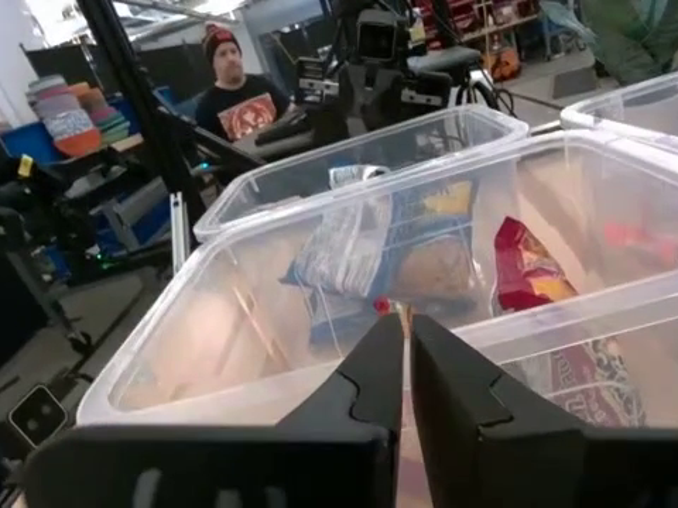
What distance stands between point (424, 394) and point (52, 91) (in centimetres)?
346.2

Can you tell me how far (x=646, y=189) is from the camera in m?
0.209

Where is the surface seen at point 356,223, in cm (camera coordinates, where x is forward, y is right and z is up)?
(32.0, 1.3, 2.1)

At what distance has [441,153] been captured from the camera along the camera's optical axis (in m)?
0.492

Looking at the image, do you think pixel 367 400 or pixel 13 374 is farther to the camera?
pixel 13 374

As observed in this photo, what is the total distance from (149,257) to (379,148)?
0.599 metres

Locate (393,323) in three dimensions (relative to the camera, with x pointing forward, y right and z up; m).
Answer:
(0.098, 0.012, -0.015)

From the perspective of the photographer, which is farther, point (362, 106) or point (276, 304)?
point (362, 106)

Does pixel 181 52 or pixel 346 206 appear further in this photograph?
pixel 181 52

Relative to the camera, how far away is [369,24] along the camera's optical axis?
52.7 cm

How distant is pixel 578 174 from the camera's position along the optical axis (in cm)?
27.3

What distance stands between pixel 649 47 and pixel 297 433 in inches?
26.17

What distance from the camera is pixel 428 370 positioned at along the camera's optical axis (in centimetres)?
8.0

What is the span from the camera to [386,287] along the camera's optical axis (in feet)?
1.091

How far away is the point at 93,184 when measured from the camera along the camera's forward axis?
98.7cm

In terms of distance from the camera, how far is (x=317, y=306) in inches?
13.34

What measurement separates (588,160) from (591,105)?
3.83 inches

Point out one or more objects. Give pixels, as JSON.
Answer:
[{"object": "person", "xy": [229, 98]}]
